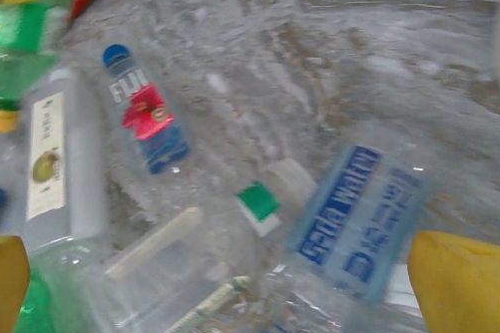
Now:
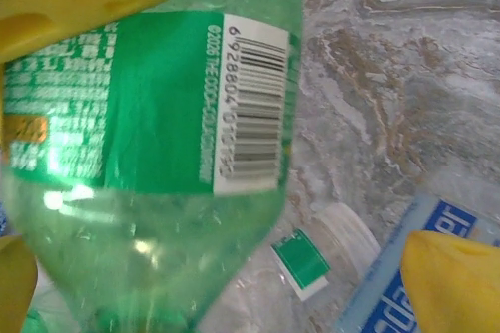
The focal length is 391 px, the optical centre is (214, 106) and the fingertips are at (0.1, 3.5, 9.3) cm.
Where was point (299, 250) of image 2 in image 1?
[257, 195]
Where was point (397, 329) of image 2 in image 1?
[326, 236]
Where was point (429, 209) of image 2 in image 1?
[349, 153]
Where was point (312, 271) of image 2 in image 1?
[267, 209]
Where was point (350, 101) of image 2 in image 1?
[295, 81]
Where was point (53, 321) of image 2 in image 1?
[51, 281]
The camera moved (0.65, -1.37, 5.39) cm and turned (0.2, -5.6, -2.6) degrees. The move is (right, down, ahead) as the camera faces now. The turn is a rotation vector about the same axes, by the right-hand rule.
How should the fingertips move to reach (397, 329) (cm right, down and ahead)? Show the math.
Same point in image 1: (326, 236)
Lens distortion: small
Without the rotation = (326, 236) rotated by (-0.2, 5.6, 2.6) degrees = (362, 248)
Disparity in y = 248 − 329 = -81 px
Pixels from centre = 248 − 106 = 142 px
Depth = (focal length × move down − pixels from centre × move ahead) ÷ disparity = (391 × (-1.37) − 142 × 5.39) ÷ (-81) = (-535.67 − 765.38) ÷ (-81) = -1301.05 ÷ (-81) = 16.1 cm
Right of the camera ≈ 7.6 cm
Down from the camera ≈ 9.4 cm
Offset = (right, down, depth) − fingertips = (7.6, 9.4, 16.1) − (0.1, 3.5, 9.3) = (7.5, 5.9, 6.8) cm
If I closed now, would that point be between the fingertips? no
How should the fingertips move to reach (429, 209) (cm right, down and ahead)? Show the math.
Same point in image 1: (349, 153)
Lens distortion: small
Without the rotation = (349, 153) rotated by (-0.2, 5.6, 2.6) degrees = (391, 163)
Disparity in y = 163 − 209 = -46 px
Pixels from centre = 163 − 106 = 57 px
Depth = (focal length × move down − pixels from centre × move ahead) ÷ disparity = (391 × (-1.37) − 57 × 5.39) ÷ (-46) = (-535.67 − 307.23) ÷ (-46) = -842.9 ÷ (-46) = 18.3 cm
Right of the camera ≈ 10.2 cm
Down from the camera ≈ 4.9 cm
Offset = (right, down, depth) − fingertips = (10.2, 4.9, 18.3) − (0.1, 3.5, 9.3) = (10.1, 1.4, 9.0) cm
If I closed now, would that point be between the fingertips? no
